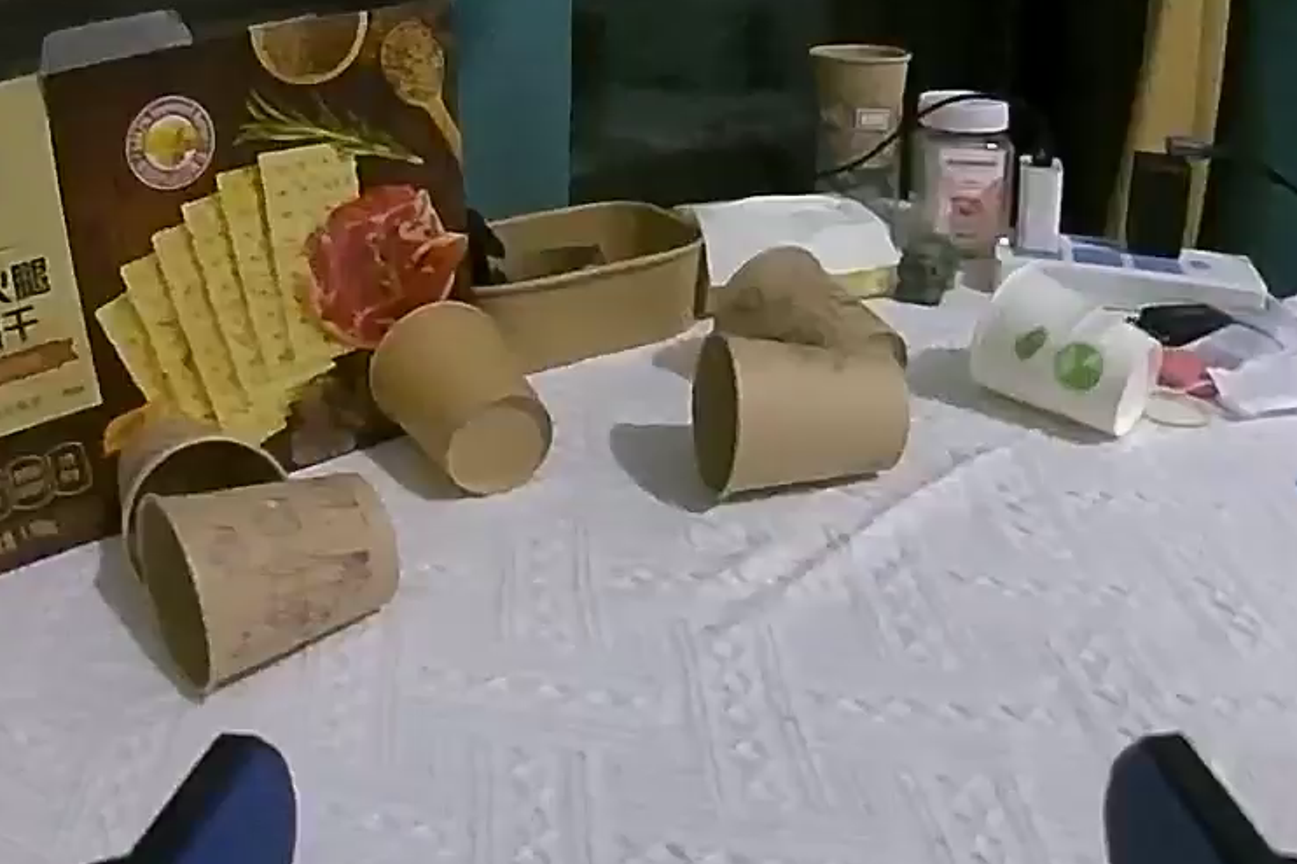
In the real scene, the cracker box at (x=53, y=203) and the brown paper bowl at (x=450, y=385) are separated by 199 mm, point to point.
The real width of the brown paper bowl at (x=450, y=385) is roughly 60 mm.
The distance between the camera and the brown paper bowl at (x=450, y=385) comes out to 481 mm.
